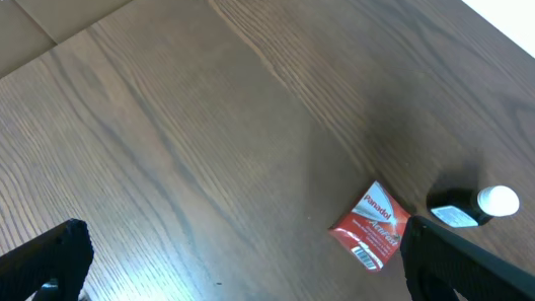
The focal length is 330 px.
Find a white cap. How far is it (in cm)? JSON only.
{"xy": [498, 200], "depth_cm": 33.8}
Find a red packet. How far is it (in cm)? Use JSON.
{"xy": [370, 230], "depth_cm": 39.7}
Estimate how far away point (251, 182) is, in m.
0.454
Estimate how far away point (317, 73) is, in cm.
51.4
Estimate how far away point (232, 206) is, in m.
0.443
